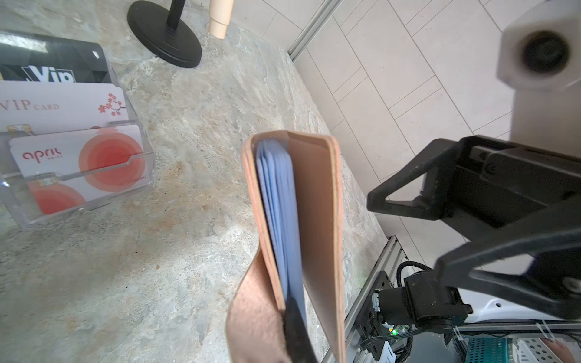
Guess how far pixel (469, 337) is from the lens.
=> 24 in
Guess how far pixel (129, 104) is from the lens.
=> 8 in
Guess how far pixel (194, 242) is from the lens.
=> 10 in
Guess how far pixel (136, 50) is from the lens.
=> 12 in
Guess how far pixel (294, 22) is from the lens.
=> 26 in
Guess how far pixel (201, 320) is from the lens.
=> 8 in
